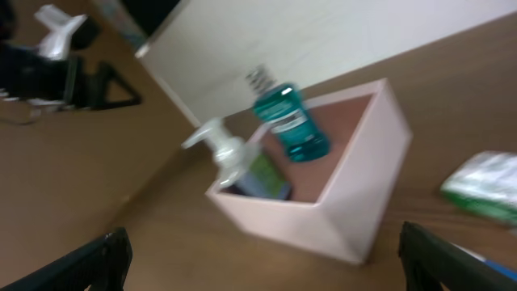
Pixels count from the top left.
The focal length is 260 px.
The bottle at pixel (279, 108) is positioned to the gripper's right.
The estimated depth of the bottle at pixel (279, 108) from the camera is 39.0 cm.
